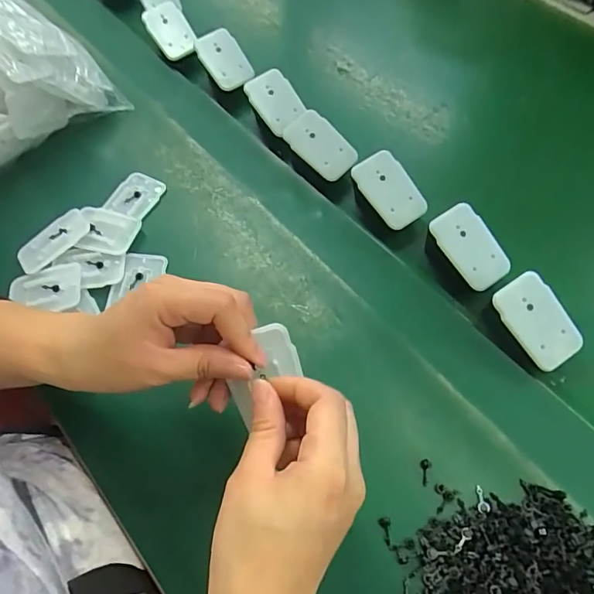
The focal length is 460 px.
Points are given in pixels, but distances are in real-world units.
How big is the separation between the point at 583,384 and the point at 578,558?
0.12m

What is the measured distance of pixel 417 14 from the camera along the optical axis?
62.1 cm

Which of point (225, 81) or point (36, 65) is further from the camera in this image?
point (225, 81)

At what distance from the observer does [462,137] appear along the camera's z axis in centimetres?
82.5

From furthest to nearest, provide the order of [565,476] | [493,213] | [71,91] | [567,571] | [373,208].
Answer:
[493,213] → [71,91] → [373,208] → [565,476] → [567,571]

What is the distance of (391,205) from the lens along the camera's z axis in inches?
15.38

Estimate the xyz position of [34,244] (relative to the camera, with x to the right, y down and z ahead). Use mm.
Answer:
(-235, -47, 409)

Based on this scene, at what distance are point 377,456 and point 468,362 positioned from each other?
0.11 metres

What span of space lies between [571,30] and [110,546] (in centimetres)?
67.5

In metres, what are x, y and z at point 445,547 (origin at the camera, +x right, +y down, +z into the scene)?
(0.098, 0.166, 0.302)

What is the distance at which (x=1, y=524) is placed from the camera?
20.3 cm

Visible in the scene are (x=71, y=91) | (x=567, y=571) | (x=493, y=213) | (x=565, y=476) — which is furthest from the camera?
(x=493, y=213)

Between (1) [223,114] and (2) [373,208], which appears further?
(1) [223,114]

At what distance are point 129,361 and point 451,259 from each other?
0.826 ft

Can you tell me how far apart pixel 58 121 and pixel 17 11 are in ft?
0.32

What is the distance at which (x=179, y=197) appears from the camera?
43.7cm

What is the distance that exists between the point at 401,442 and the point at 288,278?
0.16 m

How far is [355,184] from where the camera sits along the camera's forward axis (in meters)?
0.40

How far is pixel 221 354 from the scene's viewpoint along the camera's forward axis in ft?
0.85

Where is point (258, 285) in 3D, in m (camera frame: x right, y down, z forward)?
(-0.033, -0.010, 0.396)

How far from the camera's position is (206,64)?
0.49 meters

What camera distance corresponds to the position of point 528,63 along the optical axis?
0.63 meters

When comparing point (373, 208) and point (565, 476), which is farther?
point (373, 208)
